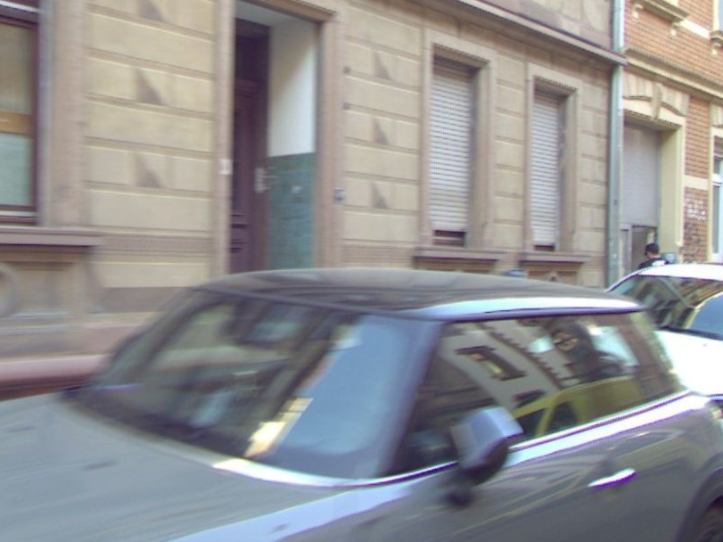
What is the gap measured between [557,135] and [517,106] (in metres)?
1.38

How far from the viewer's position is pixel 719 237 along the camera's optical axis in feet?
55.6

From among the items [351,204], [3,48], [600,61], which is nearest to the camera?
[3,48]

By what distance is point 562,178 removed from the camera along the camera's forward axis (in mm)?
11957

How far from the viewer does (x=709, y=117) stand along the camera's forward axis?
50.6ft

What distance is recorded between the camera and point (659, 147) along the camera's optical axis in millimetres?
15001

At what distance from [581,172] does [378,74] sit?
4240 millimetres

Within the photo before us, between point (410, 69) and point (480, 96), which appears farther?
point (480, 96)

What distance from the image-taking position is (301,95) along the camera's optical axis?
8.25 meters

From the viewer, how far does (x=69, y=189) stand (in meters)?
5.76

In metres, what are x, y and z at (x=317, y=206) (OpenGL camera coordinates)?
(-0.41, 0.56, -8.10)

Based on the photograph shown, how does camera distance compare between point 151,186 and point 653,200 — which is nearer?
point 151,186

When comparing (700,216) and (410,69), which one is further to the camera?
(700,216)

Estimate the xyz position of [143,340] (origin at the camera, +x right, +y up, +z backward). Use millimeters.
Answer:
(-806, -250, -3213)

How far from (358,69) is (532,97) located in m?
3.20

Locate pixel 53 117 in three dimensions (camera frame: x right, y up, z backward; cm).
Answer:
(-210, 102, -579)

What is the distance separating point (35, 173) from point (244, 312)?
3484 mm

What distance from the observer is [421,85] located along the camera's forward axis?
9115mm

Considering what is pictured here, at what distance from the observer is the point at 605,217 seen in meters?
12.5

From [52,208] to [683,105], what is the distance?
11184mm

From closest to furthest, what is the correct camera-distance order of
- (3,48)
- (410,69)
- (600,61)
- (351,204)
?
(3,48) → (351,204) → (410,69) → (600,61)

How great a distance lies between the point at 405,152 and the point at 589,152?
13.1 feet

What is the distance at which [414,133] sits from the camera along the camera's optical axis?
9.08 meters
